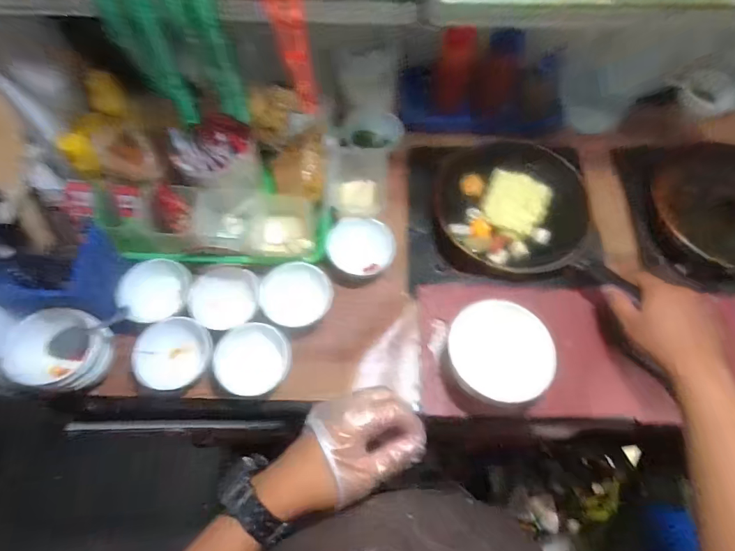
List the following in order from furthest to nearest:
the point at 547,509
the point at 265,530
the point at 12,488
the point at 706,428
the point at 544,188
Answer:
the point at 547,509, the point at 544,188, the point at 12,488, the point at 706,428, the point at 265,530

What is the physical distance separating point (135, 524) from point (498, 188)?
0.735m

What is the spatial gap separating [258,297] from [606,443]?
1084mm

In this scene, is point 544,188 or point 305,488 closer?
point 305,488

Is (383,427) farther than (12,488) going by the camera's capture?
No

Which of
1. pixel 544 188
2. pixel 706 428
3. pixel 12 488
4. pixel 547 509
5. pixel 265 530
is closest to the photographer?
pixel 265 530

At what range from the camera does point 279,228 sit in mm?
667

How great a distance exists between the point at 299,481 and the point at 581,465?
1.068 metres

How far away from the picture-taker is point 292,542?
13.46 inches

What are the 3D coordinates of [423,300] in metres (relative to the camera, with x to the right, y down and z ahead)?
(0.083, 0.037, 0.633)

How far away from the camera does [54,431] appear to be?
520 millimetres

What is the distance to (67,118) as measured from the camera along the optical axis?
23.15 inches

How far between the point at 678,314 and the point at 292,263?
1.556ft

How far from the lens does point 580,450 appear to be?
1.178m

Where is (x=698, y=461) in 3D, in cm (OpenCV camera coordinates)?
(32.5, 18.3, 41.9)

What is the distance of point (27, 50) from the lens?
51.7 cm

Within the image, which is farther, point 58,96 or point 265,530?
point 58,96

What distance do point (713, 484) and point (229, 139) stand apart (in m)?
0.688

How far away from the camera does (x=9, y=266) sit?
49.8 cm

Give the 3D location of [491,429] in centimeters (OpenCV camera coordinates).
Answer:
(35.3, 43.7, 121.0)

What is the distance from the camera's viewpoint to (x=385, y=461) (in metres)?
0.385

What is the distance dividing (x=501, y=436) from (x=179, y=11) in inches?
47.45

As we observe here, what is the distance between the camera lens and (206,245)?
0.592m
